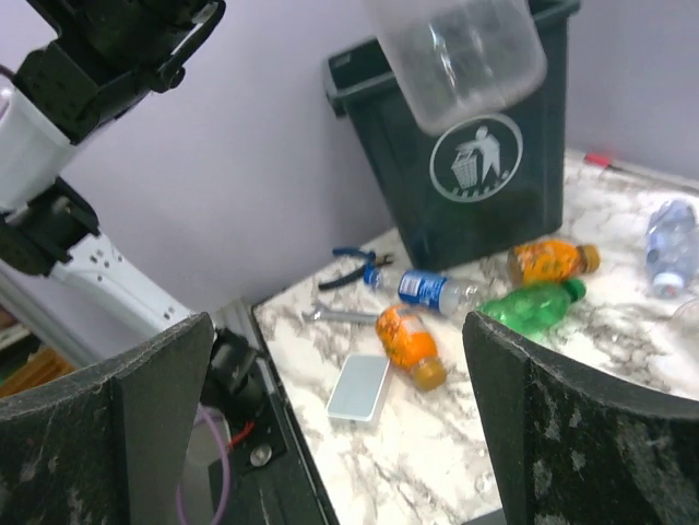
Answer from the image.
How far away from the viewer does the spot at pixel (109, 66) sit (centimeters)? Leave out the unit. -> 27.7
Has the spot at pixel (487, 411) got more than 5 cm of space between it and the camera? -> Yes
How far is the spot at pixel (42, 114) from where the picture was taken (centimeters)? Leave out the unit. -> 30.4
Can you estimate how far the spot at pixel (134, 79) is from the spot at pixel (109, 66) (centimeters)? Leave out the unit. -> 1.6
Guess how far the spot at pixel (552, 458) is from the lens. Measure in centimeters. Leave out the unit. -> 8.2
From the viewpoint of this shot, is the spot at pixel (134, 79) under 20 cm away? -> No
